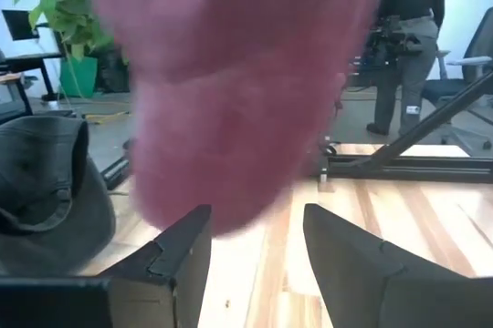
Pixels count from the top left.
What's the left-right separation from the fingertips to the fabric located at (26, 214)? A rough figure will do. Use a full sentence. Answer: The sideways correction needed to align the end effector with the fabric located at (26, 214) is 26 cm to the left.
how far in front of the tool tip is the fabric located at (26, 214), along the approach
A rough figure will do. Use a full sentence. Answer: The remaining forward travel before the fingers are even with the fabric located at (26, 214) is 21 cm.
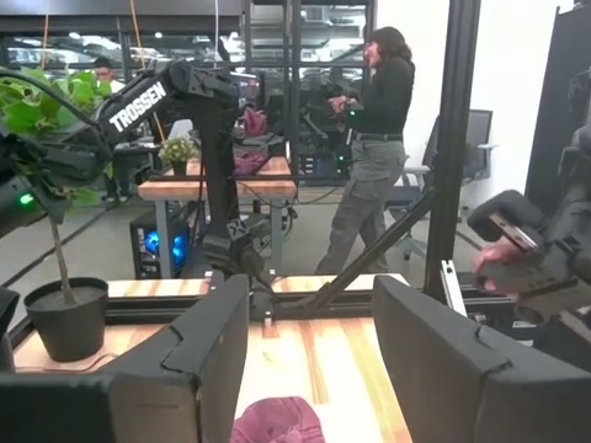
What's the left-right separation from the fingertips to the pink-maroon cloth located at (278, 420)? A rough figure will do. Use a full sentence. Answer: The sideways correction needed to align the end effector with the pink-maroon cloth located at (278, 420) is 1 cm to the left.
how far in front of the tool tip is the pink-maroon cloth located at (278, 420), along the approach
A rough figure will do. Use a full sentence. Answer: The remaining forward travel before the fingers are even with the pink-maroon cloth located at (278, 420) is 23 cm.
